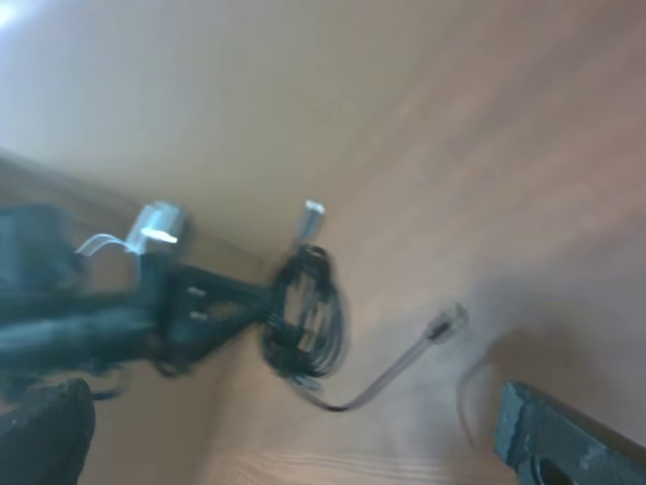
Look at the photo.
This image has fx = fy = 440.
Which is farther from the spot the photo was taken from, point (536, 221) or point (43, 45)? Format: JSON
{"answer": "point (43, 45)"}
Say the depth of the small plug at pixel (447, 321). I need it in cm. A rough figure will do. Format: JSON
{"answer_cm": 35}
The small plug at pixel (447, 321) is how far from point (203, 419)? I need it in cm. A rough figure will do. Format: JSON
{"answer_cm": 75}
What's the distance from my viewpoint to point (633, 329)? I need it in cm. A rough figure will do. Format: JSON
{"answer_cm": 22}
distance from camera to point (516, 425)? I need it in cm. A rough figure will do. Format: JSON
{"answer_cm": 9}
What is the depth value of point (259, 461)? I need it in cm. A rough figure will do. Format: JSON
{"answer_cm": 59}
